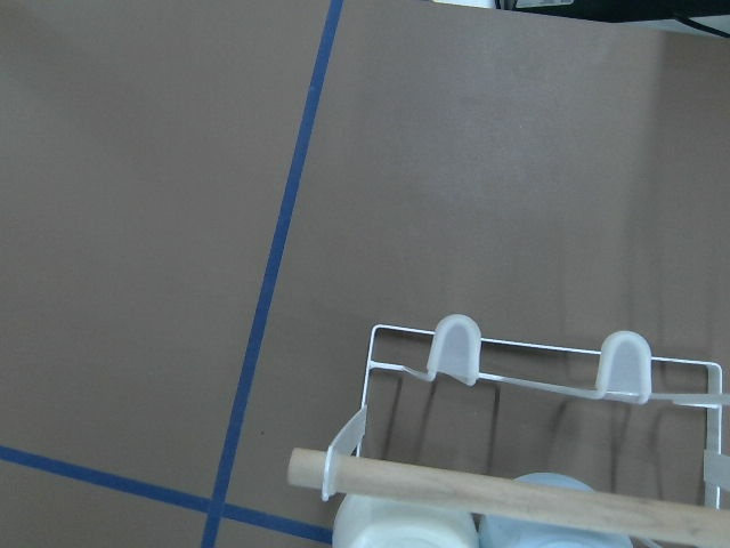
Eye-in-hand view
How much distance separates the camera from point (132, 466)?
roughly 0.377m
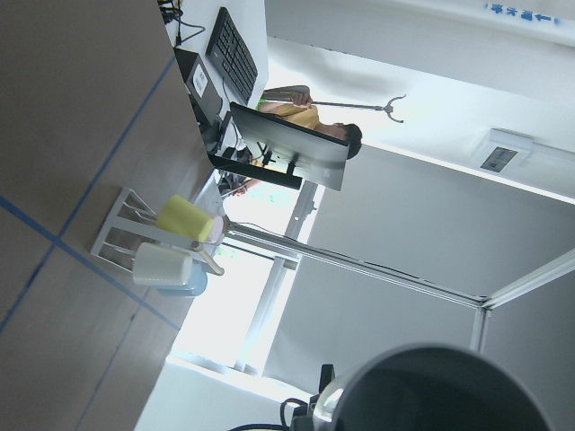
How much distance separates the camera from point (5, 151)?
roughly 0.481m
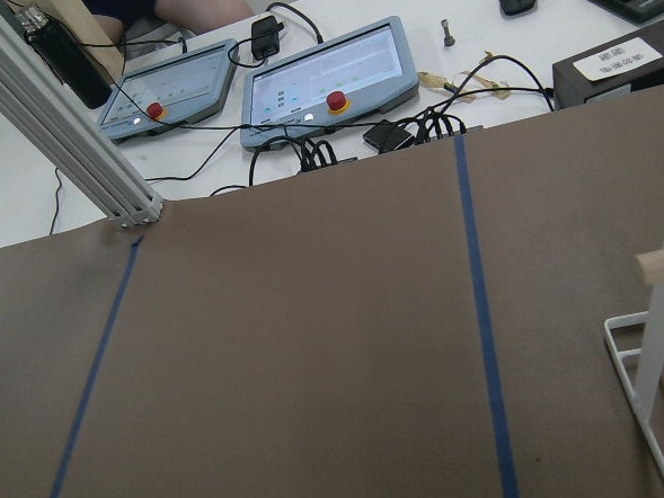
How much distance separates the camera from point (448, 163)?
roughly 0.542m
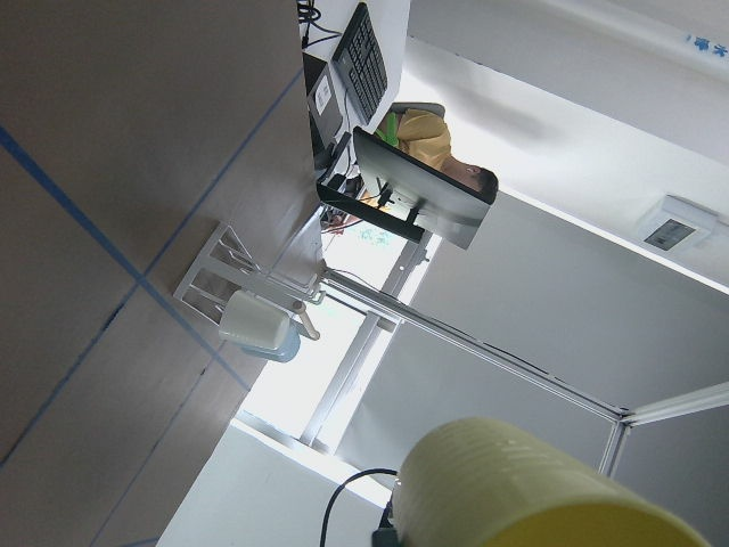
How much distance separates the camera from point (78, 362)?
roughly 0.614m
